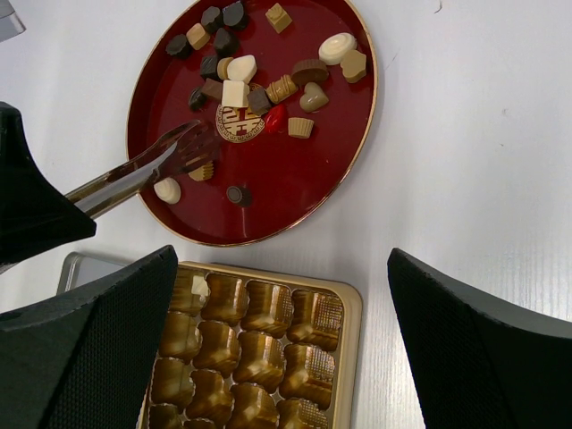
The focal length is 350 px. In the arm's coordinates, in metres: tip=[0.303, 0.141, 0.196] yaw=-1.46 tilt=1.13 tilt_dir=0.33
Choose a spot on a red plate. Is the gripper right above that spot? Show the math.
Red plate: pixel (290, 174)
Where the gripper would land: (368, 272)
Gap right in the image ≈ -0.072 m
Gap up in the image ≈ 0.099 m
Image right, in the arm's axes = (cos(yaw), sin(yaw)) = (cos(-1.46), sin(-1.46)) = (0.111, -0.994)
Image up, in the arm's axes = (-sin(yaw), cos(yaw)) = (0.994, 0.111)
Move = gap right × image right + gap up × image up = -0.072 × (0.111, -0.994) + 0.099 × (0.994, 0.111) = (0.090, 0.083) m
Goal = tip + move = (0.303, 0.141) + (0.090, 0.083) = (0.393, 0.224) m
Distance to move = √(0.090² + 0.083²) = 0.122 m
Lined up (within 0.02 m)? 0.122 ≥ 0.02, so no
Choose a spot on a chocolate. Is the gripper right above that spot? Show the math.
Chocolate: pixel (227, 44)
Where the gripper would land: (368, 272)
Gap right in the image ≈ -0.141 m
Gap up in the image ≈ 0.255 m
Image right, in the arm's axes = (cos(yaw), sin(yaw)) = (cos(-1.46), sin(-1.46)) = (0.111, -0.994)
Image up, in the arm's axes = (-sin(yaw), cos(yaw)) = (0.994, 0.111)
Move = gap right × image right + gap up × image up = -0.141 × (0.111, -0.994) + 0.255 × (0.994, 0.111) = (0.238, 0.168) m
Goal = tip + move = (0.303, 0.141) + (0.238, 0.168) = (0.541, 0.309) m
Distance to move = √(0.238² + 0.168²) = 0.291 m
Lined up (within 0.02 m)? 0.291 ≥ 0.02, so no
